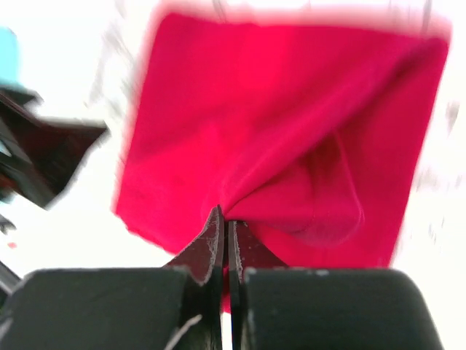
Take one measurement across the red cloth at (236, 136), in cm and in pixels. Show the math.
Real size ≈ 24.2 cm
Endpoints: (135, 126), (417, 156)
Apparent size = √((417 - 135)² + (156 - 126)²) = 284 px
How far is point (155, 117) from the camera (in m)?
0.27
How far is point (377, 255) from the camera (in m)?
0.20
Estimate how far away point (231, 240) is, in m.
0.10
